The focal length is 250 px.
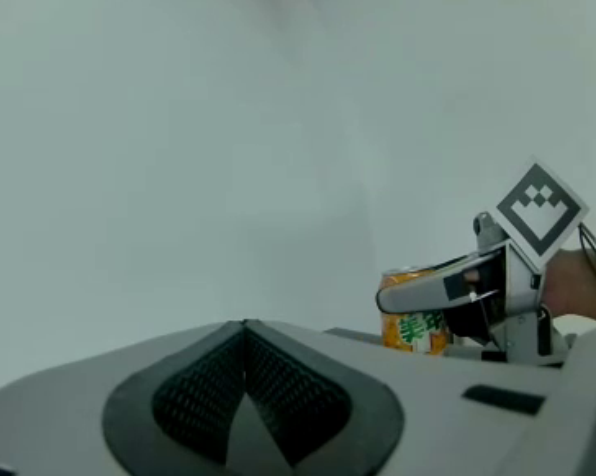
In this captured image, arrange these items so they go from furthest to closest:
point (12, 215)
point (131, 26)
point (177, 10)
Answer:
point (177, 10) > point (131, 26) > point (12, 215)

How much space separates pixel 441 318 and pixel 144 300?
381 millimetres

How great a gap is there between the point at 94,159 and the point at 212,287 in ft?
0.992

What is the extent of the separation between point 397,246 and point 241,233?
407 mm

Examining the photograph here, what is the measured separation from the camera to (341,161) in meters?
0.709

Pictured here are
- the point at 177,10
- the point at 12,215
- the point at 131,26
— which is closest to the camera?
the point at 12,215

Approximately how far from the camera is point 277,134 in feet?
2.093

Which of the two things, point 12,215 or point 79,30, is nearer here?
point 12,215

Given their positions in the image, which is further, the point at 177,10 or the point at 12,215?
the point at 177,10

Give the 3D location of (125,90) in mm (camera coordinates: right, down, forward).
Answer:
(-309, -268, 326)

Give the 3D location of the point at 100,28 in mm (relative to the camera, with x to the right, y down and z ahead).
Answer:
(-376, -417, 276)

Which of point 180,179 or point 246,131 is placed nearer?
point 180,179

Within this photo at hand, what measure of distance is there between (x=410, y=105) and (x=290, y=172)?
38.3 centimetres

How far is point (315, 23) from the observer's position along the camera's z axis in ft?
2.371

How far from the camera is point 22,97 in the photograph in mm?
187

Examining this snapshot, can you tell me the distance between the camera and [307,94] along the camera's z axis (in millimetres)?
755

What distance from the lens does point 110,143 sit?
0.307m

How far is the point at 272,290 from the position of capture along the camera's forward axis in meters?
0.548

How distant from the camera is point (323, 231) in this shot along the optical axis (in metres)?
0.729

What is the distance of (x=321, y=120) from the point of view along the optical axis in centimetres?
73.5

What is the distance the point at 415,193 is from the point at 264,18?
81.8 centimetres

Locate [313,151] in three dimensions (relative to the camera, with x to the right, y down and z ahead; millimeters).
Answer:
(55, -268, 751)

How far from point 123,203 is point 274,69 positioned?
0.650 meters
